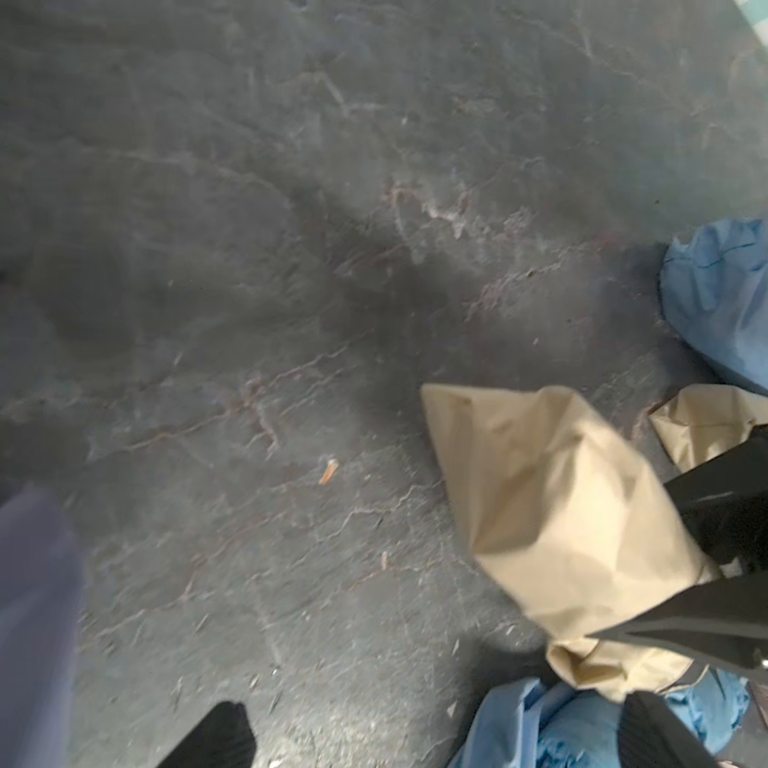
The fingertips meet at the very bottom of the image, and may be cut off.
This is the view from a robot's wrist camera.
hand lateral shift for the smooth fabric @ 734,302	16.9 cm to the right
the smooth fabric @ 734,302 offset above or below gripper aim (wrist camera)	2.6 cm up
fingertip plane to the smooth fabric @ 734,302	22.2 cm
